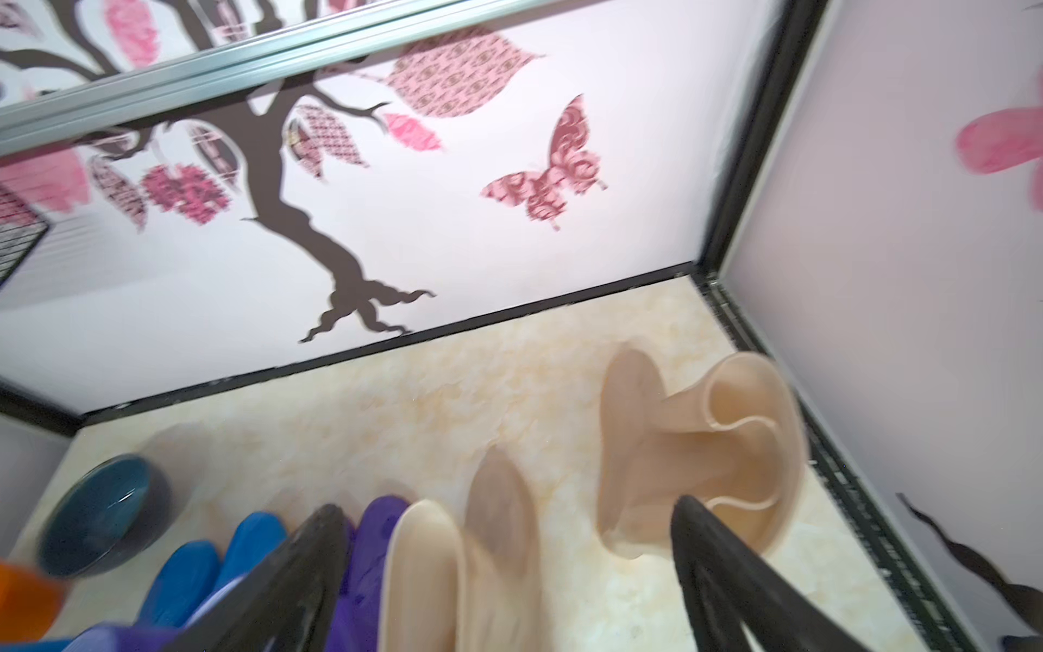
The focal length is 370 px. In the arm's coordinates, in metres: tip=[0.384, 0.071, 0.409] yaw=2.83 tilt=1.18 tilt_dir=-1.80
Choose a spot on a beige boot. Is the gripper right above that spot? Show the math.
Beige boot: at (747, 438)
Going straight down, the gripper lands at: (574, 622)
Error right in the image: about 0.134 m
Error up in the image: about 0.079 m
Image right, in the arm's axes = (cos(yaw), sin(yaw)) = (cos(2.83), sin(2.83)) = (-0.952, 0.307)
Image up, in the arm's axes = (-sin(yaw), cos(yaw)) = (-0.307, -0.952)
Move = error right * image right + error up * image up = 0.134 * (-0.952, 0.307) + 0.079 * (-0.307, -0.952) = (-0.152, -0.034) m
Goal = tip + move = (0.384, 0.071) + (-0.152, -0.034) = (0.232, 0.037) m
Length of the move = sqrt((-0.152)^2 + (-0.034)^2) = 0.156 m
Lined up (within 0.02 m)? 0.156 >= 0.02, so no
